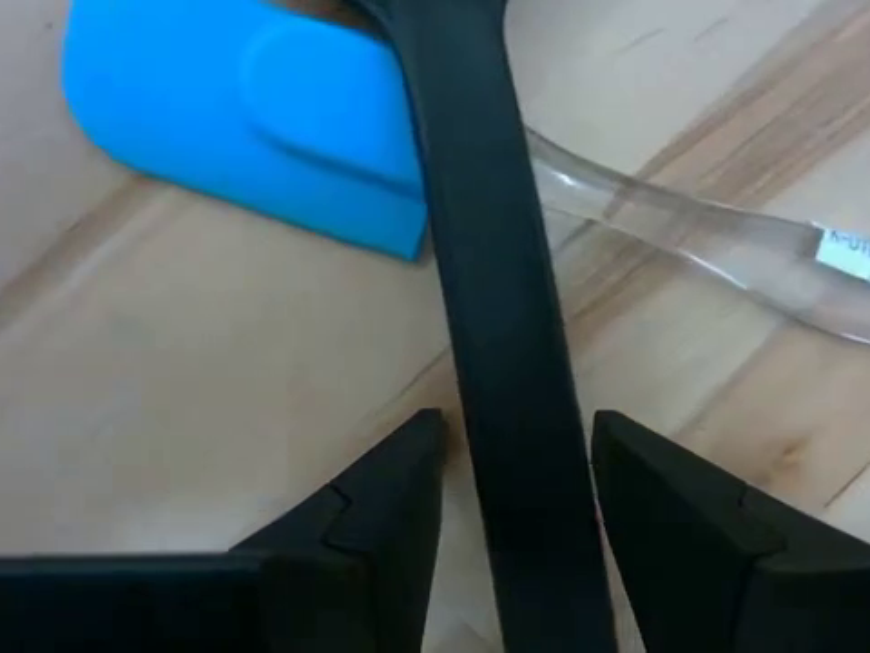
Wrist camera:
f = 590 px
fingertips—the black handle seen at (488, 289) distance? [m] 0.03
